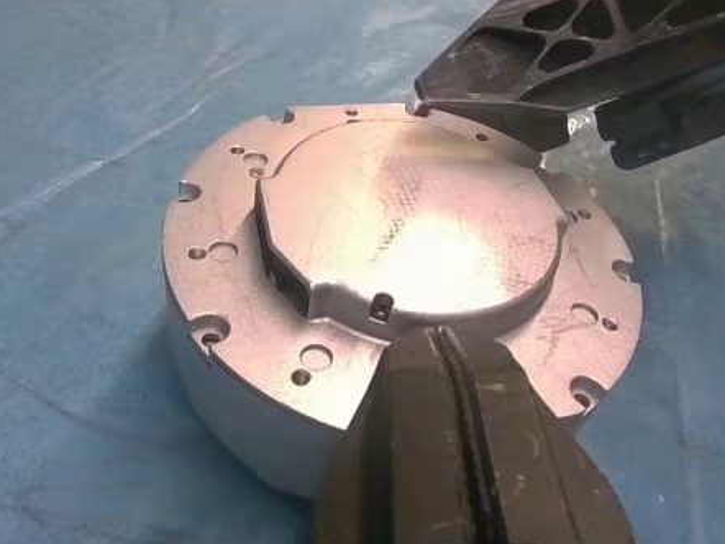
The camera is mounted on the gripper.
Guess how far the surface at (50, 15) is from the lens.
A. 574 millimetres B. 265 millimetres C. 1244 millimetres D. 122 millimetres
B

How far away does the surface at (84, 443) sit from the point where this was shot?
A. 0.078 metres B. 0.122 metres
B

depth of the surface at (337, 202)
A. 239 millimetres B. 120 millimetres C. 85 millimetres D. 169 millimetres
B

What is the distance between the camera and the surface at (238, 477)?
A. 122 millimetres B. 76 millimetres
A

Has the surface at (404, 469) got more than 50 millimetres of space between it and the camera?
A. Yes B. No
A

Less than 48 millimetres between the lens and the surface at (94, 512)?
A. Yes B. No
B

